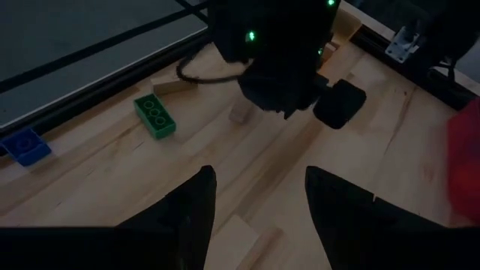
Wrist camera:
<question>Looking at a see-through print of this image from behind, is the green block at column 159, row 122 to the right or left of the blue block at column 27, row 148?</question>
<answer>left</answer>
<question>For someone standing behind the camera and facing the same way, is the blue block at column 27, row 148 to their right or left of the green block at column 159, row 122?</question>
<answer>left</answer>
